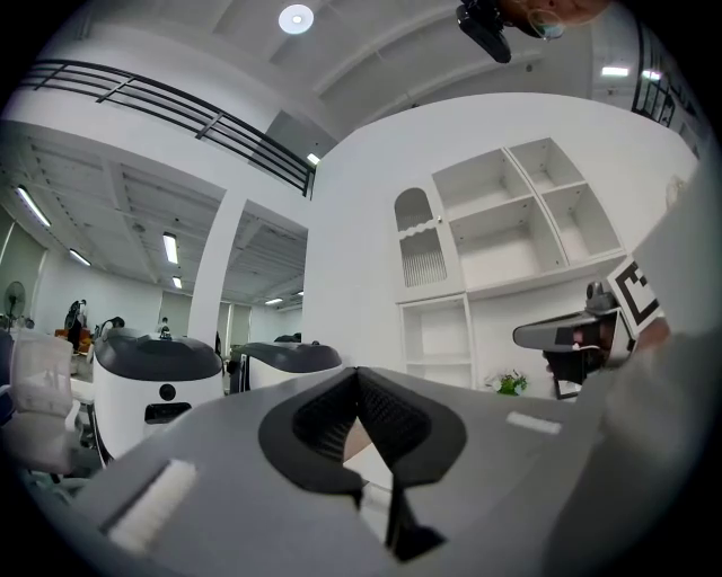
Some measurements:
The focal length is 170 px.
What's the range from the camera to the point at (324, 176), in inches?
Depth: 81.3in.
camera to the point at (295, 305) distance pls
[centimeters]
I'd say 593.9cm.
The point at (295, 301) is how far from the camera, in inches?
About 219.9in from the camera.
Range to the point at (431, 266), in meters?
Estimated at 0.670m.
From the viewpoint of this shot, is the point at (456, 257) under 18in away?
No.
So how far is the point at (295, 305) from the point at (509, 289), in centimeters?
About 614.5cm apart.
